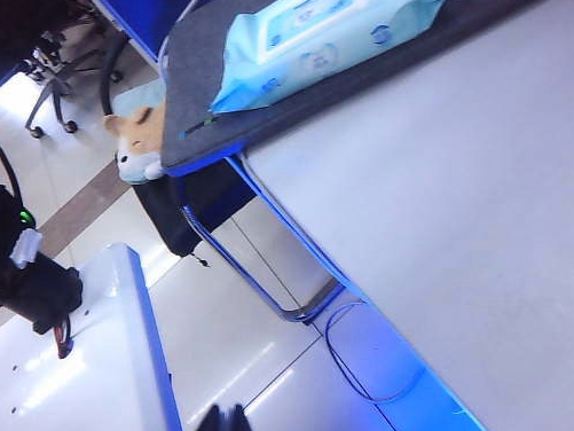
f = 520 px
(1) Is the camera closer to the spot at (462, 345) than to the spot at (406, 170)? Write 1 for yes and 0 for no.
Solution: 1
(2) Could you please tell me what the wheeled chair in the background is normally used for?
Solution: Sitting on
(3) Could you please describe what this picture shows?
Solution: It is a tilted view of an indoor workspace with pale tabletops, a blue packet resting on a dark grey surface, a plush animal beside it and a shiny tiled floor below.
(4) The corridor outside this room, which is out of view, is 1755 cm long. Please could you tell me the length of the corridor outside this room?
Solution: 1755 cm
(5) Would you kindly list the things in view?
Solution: There are white and grey table surfaces, a light blue soft pack, a plush animal, a wheeled chair base, a cable, a metal frame and a tiled floor.
